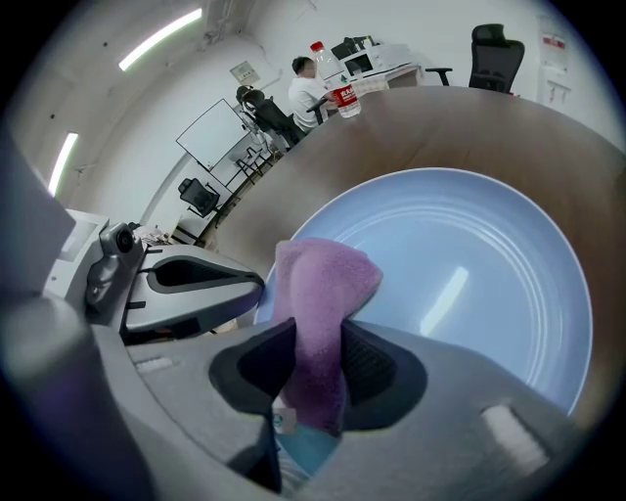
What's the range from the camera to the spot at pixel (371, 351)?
Approximately 62 mm.

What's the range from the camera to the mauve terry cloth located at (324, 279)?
Approximately 98 mm.

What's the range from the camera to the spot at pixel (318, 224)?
Approximately 146 mm.

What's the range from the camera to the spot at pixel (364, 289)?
Approximately 102 mm.

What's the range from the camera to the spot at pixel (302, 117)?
Approximately 1298 mm.

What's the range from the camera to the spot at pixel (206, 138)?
Approximately 2200 mm.

